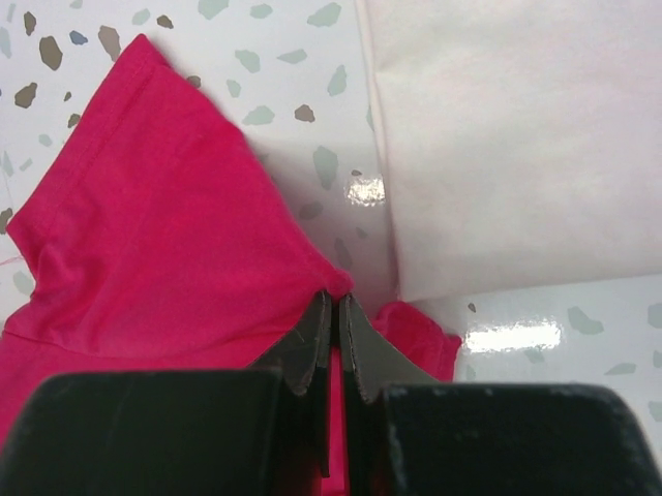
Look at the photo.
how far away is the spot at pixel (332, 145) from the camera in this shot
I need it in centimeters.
20.8 centimeters
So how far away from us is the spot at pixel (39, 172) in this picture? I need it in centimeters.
24.6 centimeters
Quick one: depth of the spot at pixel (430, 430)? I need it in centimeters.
3.1 centimeters
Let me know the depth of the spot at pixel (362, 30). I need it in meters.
0.194 meters
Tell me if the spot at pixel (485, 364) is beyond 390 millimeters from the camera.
No
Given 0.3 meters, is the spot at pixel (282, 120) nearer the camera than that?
Yes
